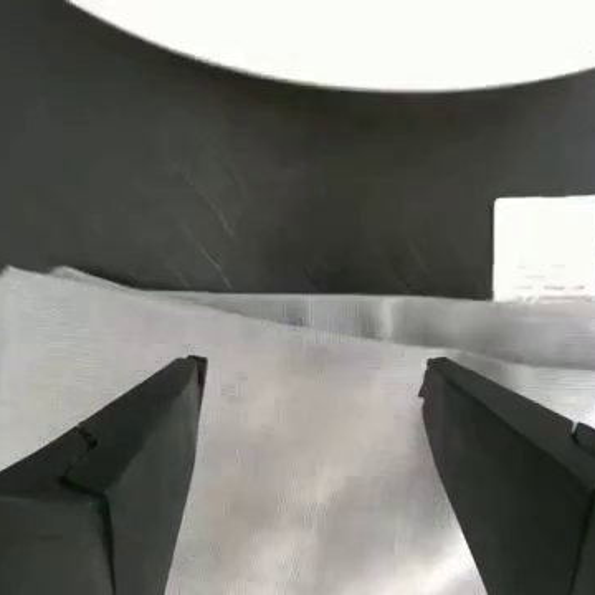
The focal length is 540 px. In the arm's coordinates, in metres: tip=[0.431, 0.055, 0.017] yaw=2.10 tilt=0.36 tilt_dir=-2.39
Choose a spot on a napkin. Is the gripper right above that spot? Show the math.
Napkin: pixel (309, 480)
Going straight down, the gripper lands at: (323, 378)
Gap right in the picture ≈ -0.003 m
Gap up in the picture ≈ -0.024 m
Picture right, in the arm's axes = (cos(yaw), sin(yaw)) = (cos(2.10), sin(2.10)) = (-0.505, 0.863)
Picture up, in the arm's axes = (-sin(yaw), cos(yaw)) = (-0.863, -0.505)
Move = gap right × picture right + gap up × picture up = -0.003 × (-0.505, 0.863) + (-0.024) × (-0.863, -0.505) = (0.022, 0.010) m
New position = tip + move = (0.431, 0.055) + (0.022, 0.010) = (0.453, 0.065) m
Distance to move = √(0.022² + 0.010²) = 0.024 m
Lined up (within 0.02 m)? 0.024 ≥ 0.02, so no
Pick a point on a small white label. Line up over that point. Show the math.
Small white label: pixel (549, 250)
Going straight down, the gripper lands at: (323, 378)
Gap right in the picture ≈ 0.053 m
Gap up in the picture ≈ 0.031 m
Picture right, in the arm's axes = (cos(yaw), sin(yaw)) = (cos(2.10), sin(2.10)) = (-0.505, 0.863)
Picture up, in the arm's axes = (-sin(yaw), cos(yaw)) = (-0.863, -0.505)
Move = gap right × picture right + gap up × picture up = 0.053 × (-0.505, 0.863) + 0.031 × (-0.863, -0.505) = (-0.054, 0.030) m
New position = tip + move = (0.431, 0.055) + (-0.054, 0.030) = (0.377, 0.085) m
Distance to move = √((-0.054)² + 0.030²) = 0.062 m
Lined up before moving (within 0.02 m)? 0.062 ≥ 0.02, so no
